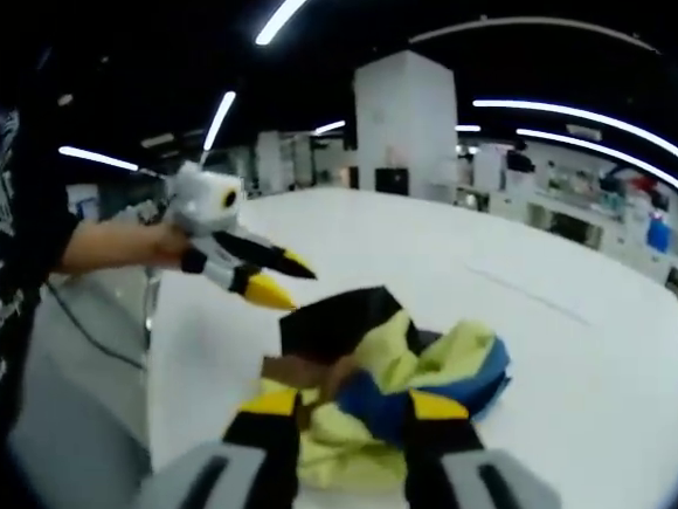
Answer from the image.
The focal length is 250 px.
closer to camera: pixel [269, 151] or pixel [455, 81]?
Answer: pixel [455, 81]
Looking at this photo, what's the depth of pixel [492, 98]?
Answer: 326 centimeters
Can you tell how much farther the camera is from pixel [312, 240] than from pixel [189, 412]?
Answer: 49 centimeters
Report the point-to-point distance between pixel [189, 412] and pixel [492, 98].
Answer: 532 centimeters
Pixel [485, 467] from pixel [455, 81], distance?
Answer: 477 centimeters
